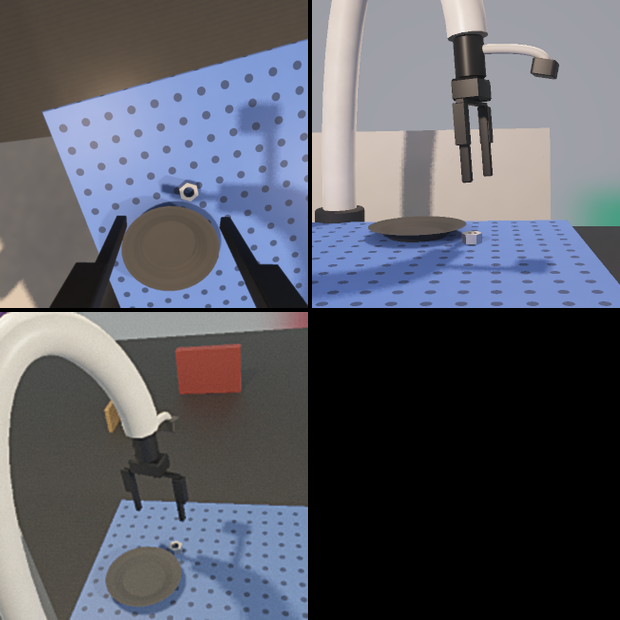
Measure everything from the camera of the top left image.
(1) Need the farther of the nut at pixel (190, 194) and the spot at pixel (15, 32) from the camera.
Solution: It's the spot at pixel (15, 32).
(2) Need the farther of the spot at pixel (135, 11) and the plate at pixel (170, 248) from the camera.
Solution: It's the spot at pixel (135, 11).
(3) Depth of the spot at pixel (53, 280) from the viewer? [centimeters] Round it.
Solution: 58 cm from the camera.
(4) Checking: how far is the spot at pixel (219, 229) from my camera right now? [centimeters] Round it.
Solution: Its depth is about 25 cm.
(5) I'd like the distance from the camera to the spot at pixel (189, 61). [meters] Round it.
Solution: The depth is 1.01 m.
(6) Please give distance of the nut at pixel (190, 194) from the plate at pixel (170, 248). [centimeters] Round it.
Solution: They're about 10 cm apart.
